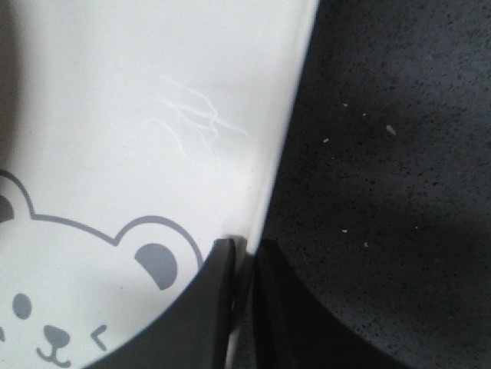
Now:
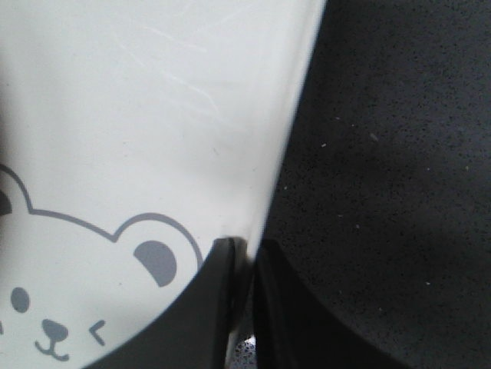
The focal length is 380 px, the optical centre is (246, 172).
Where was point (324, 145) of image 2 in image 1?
[326, 140]
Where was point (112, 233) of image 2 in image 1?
moved
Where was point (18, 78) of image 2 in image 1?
out of view
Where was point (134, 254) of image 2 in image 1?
moved
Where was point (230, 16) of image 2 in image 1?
out of view
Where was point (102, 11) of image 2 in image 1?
out of view
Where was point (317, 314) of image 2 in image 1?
on the gripper
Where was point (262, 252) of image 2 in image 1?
on the gripper
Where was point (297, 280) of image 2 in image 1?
on the gripper
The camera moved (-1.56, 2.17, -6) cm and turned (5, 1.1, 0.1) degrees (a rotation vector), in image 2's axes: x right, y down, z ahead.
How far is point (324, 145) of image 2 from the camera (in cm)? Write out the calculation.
Match in image 1: (326, 140)
Lens distortion: small
Corrected for the turn = (326, 140) rotated by (-5, -1.1, -0.1) degrees = (318, 173)
Parallax in y = 173 - 145 = 28 px
Pixels from centre = 173 - 172 = 1 px
Depth = (focal length * move down - pixels from centre * move ahead) / parallax = (380 * 2.17 - 1 * (-6)) / 28 = (824.6 - (-6)) / 28 = 830.6 / 28 = 29.7 cm
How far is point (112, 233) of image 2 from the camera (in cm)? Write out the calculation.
Match in image 1: it moved, so can't triangulate
Depth ~ 13.7 cm
